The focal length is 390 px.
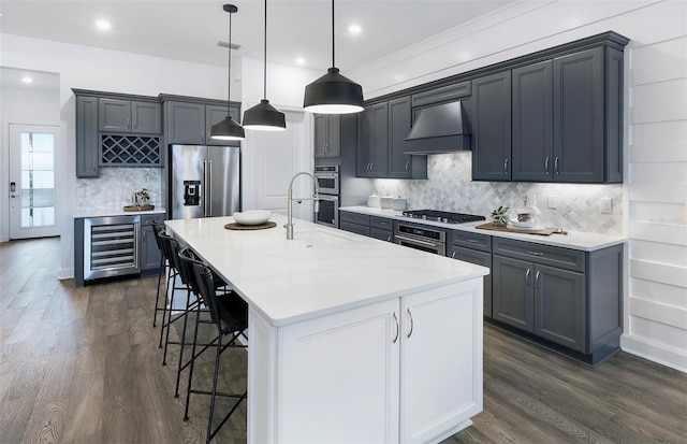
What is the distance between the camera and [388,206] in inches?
216

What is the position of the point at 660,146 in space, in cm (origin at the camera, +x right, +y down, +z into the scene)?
(234, -55, 289)

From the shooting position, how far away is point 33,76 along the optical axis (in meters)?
6.46

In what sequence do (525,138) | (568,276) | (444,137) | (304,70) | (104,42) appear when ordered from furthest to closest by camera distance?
(304,70)
(104,42)
(444,137)
(525,138)
(568,276)

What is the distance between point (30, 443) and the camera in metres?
2.02

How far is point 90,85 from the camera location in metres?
5.27

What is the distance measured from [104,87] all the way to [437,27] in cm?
443

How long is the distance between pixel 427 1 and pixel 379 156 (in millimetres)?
2007

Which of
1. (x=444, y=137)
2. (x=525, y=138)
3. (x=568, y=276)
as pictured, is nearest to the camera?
(x=568, y=276)

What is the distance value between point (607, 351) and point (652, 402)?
2.04 ft

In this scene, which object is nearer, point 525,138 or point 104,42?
point 525,138

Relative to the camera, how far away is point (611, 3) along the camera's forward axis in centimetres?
309

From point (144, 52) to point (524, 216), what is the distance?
17.3 ft

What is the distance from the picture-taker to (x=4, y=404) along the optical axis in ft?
7.72

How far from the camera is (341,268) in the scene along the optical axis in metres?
2.13

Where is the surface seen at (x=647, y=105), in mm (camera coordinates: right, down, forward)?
(2282, -869, 2939)

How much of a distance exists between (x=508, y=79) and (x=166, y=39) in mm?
4038

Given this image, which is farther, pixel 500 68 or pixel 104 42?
pixel 104 42

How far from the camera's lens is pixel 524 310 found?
328 cm

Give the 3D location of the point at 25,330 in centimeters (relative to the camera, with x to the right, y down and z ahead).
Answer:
(-283, 96, 349)

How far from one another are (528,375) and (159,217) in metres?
4.71

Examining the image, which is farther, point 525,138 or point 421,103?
point 421,103

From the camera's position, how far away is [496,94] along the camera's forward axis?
3707 millimetres
